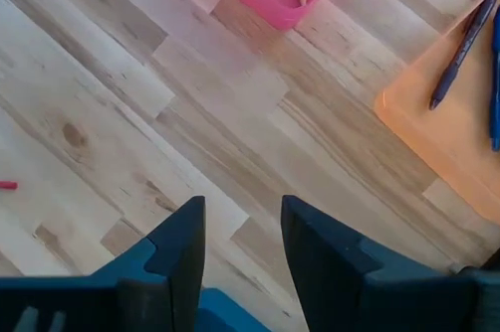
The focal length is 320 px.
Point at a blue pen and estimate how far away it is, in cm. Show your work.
Location: (499, 107)
Edges: (499, 6), (499, 150)
Size in pixels = 150 − 6 = 144 px
True size ≈ 14.1 cm
Depth = focal length × true size / size in pixels = 320 × 14.1 / 144 = 31.3 cm
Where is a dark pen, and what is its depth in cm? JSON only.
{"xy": [481, 15], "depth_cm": 31.2}
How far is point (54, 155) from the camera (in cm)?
35.1
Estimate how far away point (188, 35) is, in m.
0.343
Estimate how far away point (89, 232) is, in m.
0.350
